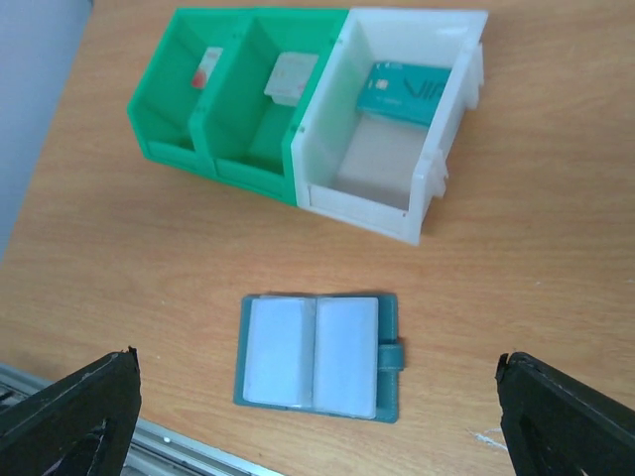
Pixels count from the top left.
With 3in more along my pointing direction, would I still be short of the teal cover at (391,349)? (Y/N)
Y.
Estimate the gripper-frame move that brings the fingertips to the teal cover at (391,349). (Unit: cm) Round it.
Move 6cm right, 15cm down and 17cm forward.
